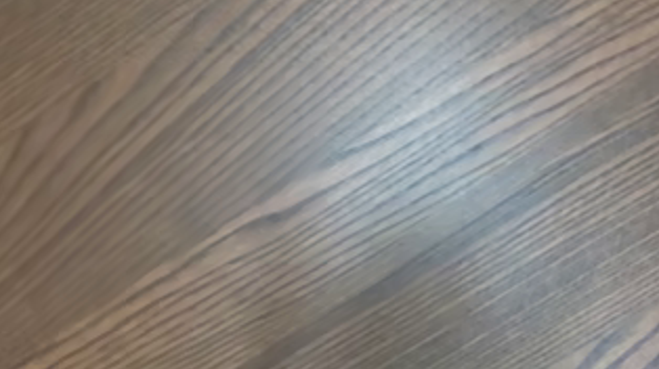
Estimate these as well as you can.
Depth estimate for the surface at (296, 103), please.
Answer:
approx. 40 cm
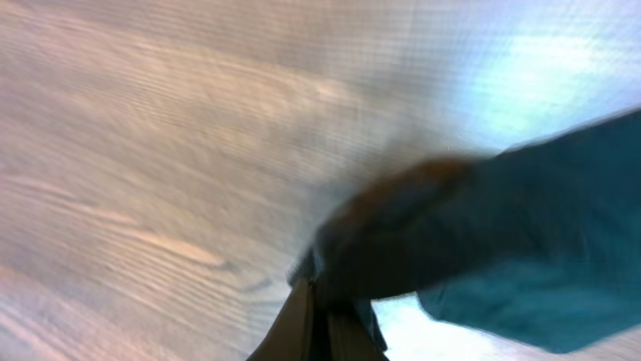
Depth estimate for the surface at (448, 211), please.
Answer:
approx. 21 cm
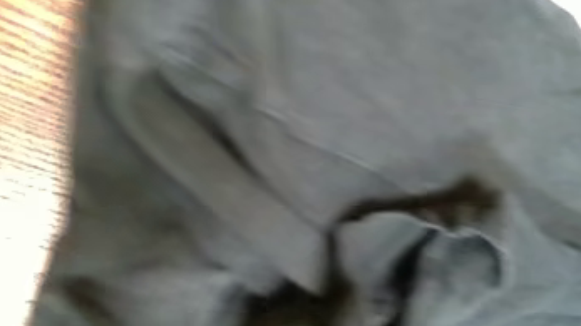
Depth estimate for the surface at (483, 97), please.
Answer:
approx. 23 cm
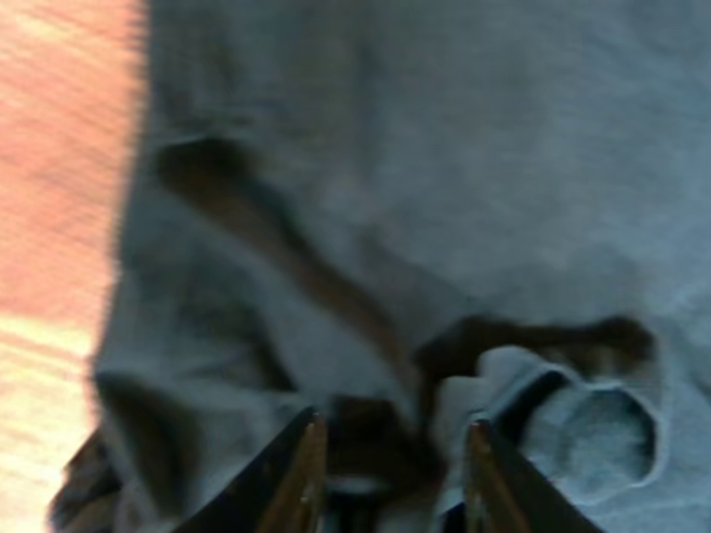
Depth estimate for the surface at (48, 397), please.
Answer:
approx. 20 cm
